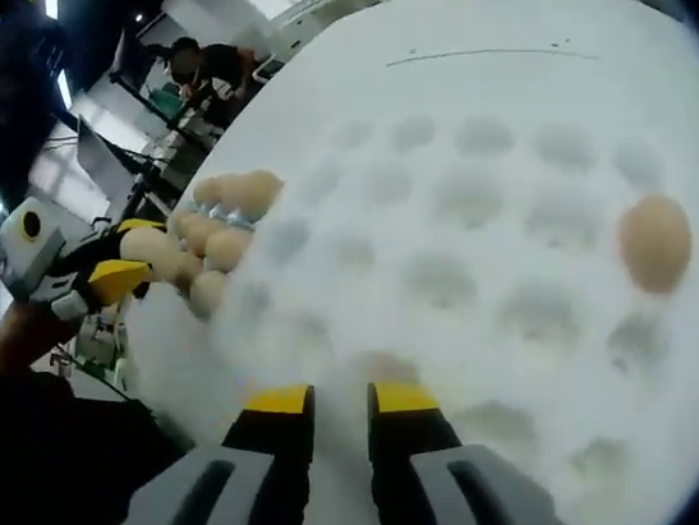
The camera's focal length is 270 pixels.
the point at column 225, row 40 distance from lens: 165 centimeters
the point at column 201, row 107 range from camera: 159 centimeters
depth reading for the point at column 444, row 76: 23 centimeters
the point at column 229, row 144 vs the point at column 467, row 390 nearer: The point at column 467, row 390
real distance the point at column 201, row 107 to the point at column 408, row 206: 219 centimeters
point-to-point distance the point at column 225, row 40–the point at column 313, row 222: 274 centimeters
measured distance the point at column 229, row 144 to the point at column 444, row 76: 45 centimeters
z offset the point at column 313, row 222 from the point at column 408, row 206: 3 centimeters
